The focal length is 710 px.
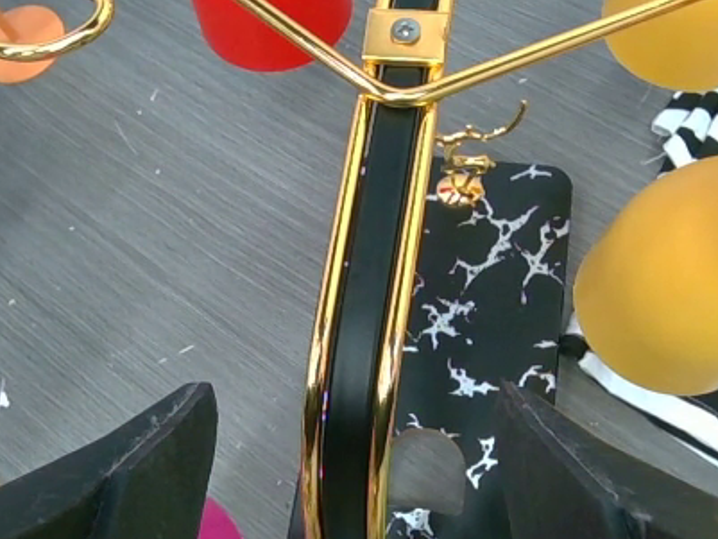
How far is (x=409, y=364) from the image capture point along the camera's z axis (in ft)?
1.365

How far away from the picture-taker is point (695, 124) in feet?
1.483

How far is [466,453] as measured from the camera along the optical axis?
1.286ft

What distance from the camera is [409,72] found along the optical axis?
0.582 ft

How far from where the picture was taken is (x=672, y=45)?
32.7cm

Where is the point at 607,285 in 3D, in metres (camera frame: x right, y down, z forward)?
(0.096, 0.006, 0.271)

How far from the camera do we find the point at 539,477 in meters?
0.113

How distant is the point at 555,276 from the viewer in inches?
16.75

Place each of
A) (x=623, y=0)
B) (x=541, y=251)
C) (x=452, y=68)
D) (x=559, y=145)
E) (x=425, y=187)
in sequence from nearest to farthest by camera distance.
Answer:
(x=425, y=187) < (x=623, y=0) < (x=541, y=251) < (x=559, y=145) < (x=452, y=68)

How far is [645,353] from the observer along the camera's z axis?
0.266 meters

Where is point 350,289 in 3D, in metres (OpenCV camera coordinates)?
(-0.002, 0.005, 0.156)

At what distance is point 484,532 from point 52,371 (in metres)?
0.297

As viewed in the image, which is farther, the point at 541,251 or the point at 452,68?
the point at 452,68

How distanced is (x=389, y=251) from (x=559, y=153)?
1.154 feet

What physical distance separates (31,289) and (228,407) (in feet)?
0.563

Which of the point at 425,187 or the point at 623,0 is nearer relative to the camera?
the point at 425,187

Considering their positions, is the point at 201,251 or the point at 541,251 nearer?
the point at 541,251

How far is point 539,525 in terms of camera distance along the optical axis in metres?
0.113

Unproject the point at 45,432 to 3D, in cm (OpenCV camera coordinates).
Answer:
(-20.3, 10.6, 44.9)

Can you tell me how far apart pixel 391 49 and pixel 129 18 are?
46.2 cm

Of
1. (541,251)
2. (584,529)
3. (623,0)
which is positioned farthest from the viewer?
(541,251)

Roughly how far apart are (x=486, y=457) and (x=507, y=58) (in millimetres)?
270

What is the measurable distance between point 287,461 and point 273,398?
0.040 metres
